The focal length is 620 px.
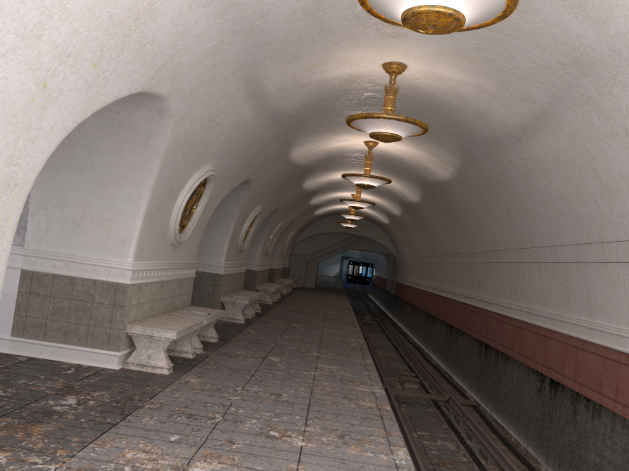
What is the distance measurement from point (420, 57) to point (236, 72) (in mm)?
2180

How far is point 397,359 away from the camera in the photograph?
752 inches

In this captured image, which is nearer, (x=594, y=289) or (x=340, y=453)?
(x=340, y=453)

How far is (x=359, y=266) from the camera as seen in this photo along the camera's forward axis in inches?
1898

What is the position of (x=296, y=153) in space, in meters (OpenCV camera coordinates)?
(-0.36, -1.62, 12.33)

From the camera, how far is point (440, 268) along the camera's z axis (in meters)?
19.0

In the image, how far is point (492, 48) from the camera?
6.34 metres

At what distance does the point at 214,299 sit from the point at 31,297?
20.0ft

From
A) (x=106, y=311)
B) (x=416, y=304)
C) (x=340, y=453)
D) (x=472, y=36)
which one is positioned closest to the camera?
(x=340, y=453)

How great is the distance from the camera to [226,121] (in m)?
7.78

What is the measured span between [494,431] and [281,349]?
3941 millimetres

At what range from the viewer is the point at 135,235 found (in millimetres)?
7130

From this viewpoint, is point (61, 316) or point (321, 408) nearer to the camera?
point (321, 408)

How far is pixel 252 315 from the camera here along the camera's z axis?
14488 mm

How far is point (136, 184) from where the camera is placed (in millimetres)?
7010

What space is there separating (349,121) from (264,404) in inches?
135

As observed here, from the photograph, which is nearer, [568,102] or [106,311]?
[568,102]

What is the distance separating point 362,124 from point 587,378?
4.20m

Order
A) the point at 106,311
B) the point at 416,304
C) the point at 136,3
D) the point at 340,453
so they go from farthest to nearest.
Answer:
the point at 416,304
the point at 106,311
the point at 340,453
the point at 136,3

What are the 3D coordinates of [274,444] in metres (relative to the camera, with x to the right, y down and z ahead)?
(-0.33, 1.70, 5.08)

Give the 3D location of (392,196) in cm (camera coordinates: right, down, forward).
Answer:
(244, -122, 1947)

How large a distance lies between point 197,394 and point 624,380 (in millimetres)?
4605

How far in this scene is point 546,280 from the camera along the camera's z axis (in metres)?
9.61
